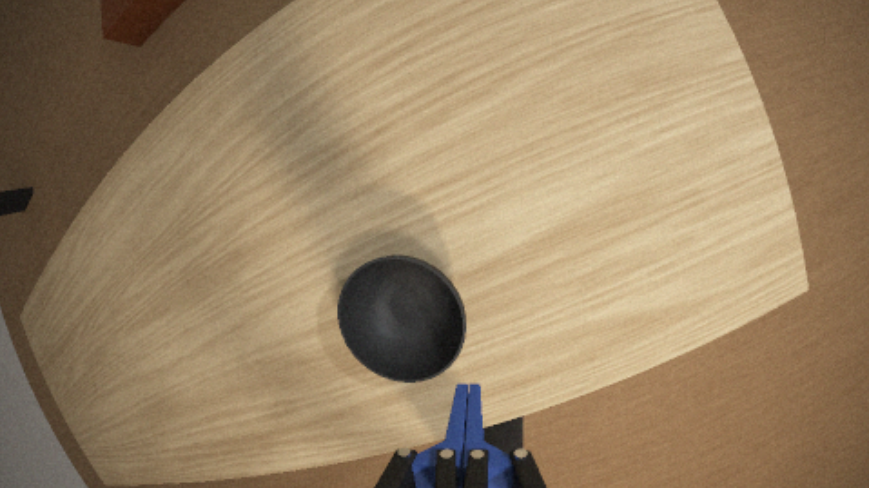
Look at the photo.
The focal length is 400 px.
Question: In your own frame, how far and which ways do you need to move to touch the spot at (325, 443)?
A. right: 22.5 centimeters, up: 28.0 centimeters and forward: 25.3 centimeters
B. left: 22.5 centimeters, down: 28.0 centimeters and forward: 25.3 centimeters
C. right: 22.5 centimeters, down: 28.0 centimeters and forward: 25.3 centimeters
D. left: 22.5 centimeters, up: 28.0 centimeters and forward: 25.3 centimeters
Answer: B

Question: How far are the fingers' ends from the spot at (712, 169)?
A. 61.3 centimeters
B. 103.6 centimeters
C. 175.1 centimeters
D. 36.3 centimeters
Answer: D

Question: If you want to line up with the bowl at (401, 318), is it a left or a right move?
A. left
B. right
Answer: A

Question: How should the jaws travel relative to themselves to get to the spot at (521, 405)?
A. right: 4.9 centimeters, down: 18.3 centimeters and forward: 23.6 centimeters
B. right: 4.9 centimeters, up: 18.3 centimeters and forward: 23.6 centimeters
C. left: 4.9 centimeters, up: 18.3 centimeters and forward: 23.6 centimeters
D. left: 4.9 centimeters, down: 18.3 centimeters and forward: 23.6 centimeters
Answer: A

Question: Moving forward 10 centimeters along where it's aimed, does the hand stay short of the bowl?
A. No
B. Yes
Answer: B

